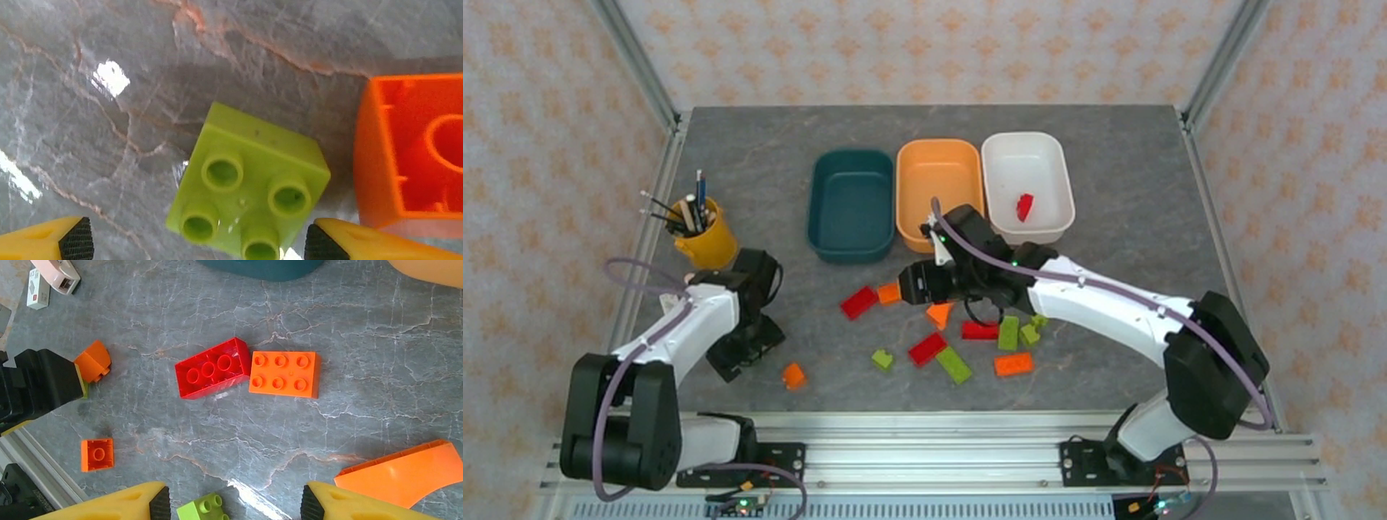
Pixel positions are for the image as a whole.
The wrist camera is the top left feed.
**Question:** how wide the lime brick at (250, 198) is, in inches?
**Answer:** 1.2 inches, roughly.

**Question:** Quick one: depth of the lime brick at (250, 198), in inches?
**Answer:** I'd say 3.3 inches.

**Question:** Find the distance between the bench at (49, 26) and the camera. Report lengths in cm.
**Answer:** The depth is 9.9 centimeters.

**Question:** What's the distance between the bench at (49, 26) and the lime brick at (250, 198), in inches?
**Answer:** approx 2.9 inches

